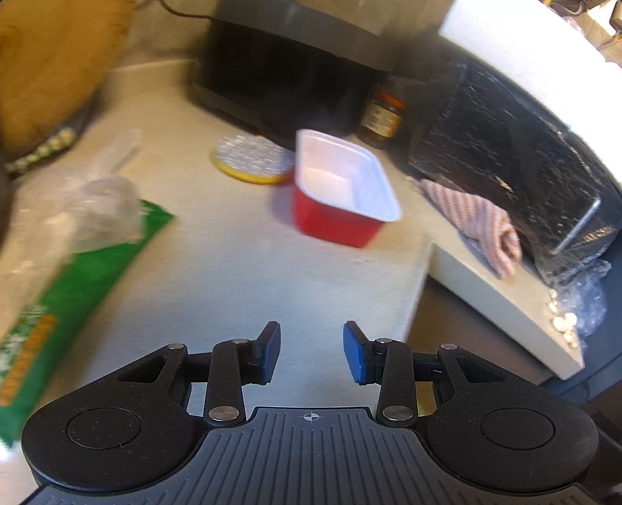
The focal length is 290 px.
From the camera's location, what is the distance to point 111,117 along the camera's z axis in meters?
0.37

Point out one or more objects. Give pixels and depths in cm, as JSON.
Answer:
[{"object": "shiny black bag", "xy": [506, 154], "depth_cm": 41.6}, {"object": "brown jar", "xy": [382, 114], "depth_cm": 55.7}, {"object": "black appliance", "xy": [289, 67], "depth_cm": 36.7}, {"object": "green packet", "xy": [73, 280], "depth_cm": 16.4}, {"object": "pale counter", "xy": [250, 272], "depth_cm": 26.4}, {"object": "striped cloth", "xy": [479, 221], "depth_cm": 43.7}]

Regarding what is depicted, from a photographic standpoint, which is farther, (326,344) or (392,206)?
(392,206)

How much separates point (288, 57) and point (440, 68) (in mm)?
300

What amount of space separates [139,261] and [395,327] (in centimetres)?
25.0

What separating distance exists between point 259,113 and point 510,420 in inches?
18.75

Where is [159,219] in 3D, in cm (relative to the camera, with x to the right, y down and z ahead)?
(-14.4, -3.2, 25.3)

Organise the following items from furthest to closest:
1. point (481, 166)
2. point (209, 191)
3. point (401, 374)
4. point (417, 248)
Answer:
point (481, 166) > point (417, 248) > point (209, 191) > point (401, 374)

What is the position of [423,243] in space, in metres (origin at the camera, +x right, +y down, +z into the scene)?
(0.163, -0.014, 0.404)

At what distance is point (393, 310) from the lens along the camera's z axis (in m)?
0.29

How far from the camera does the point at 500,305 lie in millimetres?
402

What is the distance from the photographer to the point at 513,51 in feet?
0.98

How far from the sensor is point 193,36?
476 mm

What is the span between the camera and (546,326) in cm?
38.8

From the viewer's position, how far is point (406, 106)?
55.7 cm

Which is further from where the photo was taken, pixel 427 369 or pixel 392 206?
pixel 392 206

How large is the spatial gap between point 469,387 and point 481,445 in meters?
0.02

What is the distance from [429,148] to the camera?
1.637ft
